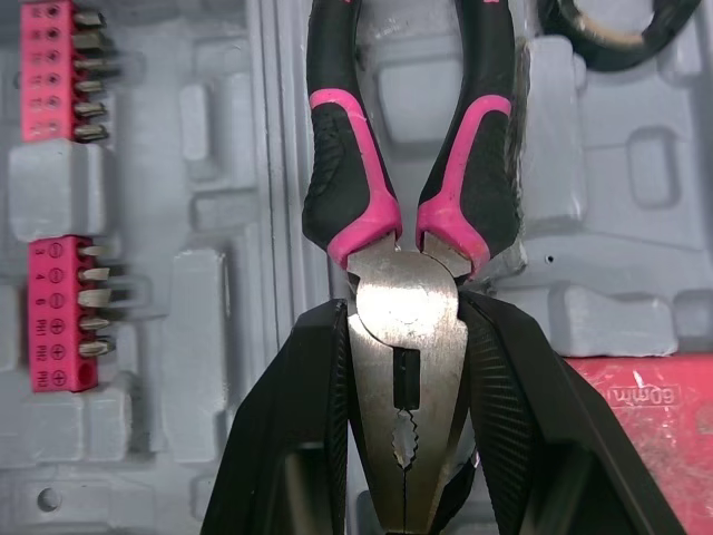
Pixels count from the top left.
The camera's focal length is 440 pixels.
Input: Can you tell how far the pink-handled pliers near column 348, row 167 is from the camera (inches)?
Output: About 3.8 in.
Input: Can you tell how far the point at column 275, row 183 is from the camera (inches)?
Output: About 5.1 in.
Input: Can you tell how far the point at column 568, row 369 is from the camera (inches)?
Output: About 2.7 in.
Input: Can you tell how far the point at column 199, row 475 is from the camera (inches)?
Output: About 5.1 in.
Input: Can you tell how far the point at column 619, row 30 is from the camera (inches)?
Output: About 5.0 in.
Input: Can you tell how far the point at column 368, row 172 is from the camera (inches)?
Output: About 3.8 in.
